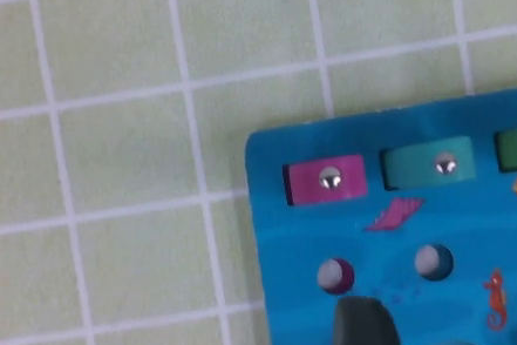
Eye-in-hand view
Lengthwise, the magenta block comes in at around 2.3 cm.
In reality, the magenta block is 1.3 cm wide.
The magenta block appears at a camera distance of 22.0 cm.
